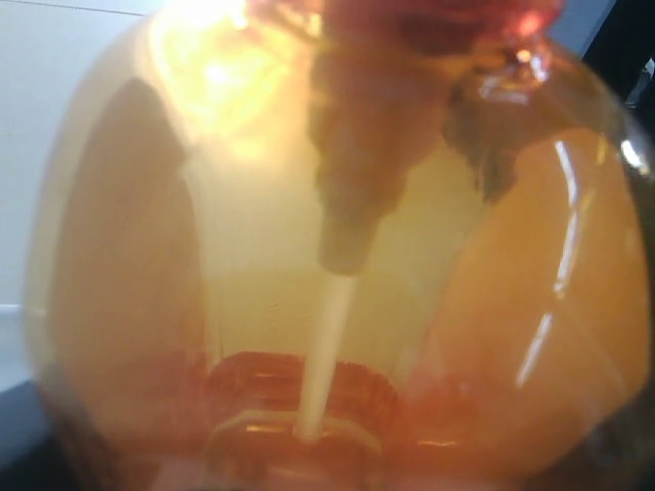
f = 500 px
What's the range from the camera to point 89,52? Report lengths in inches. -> Roughly 16.9 inches
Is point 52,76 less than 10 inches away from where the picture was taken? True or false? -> False
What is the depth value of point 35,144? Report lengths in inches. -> Roughly 13.3 inches
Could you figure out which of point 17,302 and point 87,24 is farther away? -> Point 87,24
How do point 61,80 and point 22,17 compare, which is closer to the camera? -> Point 61,80
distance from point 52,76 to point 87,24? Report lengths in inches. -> Roughly 3.7 inches
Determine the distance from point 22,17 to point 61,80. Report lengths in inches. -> Roughly 4.8 inches
